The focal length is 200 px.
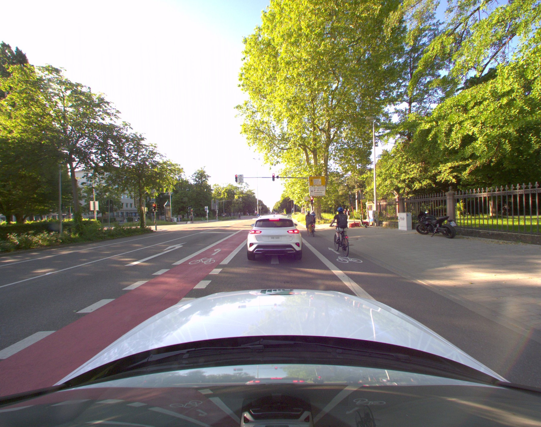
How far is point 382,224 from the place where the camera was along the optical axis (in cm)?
1570

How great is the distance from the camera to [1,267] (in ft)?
22.6

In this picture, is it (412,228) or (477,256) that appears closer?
(477,256)

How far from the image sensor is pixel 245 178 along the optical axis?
2304cm

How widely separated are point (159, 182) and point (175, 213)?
150ft

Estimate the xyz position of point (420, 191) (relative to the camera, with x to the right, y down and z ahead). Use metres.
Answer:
(22.68, -3.22, 31.31)

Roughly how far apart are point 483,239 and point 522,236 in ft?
3.35

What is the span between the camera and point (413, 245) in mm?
7907

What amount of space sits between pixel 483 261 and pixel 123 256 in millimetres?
11406

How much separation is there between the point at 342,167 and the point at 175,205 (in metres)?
52.1

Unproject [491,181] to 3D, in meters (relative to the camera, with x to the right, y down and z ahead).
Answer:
(21.99, -3.12, 20.49)

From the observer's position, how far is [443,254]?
6349mm

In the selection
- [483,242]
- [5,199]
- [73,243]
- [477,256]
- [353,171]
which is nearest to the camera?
[477,256]

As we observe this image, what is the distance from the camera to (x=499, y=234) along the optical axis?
7.45m

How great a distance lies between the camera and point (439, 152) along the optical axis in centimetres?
941

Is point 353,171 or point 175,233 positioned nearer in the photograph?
point 175,233

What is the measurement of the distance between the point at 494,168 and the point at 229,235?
25640mm

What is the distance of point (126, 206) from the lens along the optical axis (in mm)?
72915

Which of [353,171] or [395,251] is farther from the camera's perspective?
[353,171]

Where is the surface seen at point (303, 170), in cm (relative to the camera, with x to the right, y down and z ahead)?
(341, -483, 2339)

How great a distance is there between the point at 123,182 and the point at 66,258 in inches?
515

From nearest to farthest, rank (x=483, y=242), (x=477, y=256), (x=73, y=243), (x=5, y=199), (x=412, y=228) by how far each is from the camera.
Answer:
(x=477, y=256) → (x=483, y=242) → (x=412, y=228) → (x=73, y=243) → (x=5, y=199)

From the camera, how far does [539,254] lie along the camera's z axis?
17.6 feet
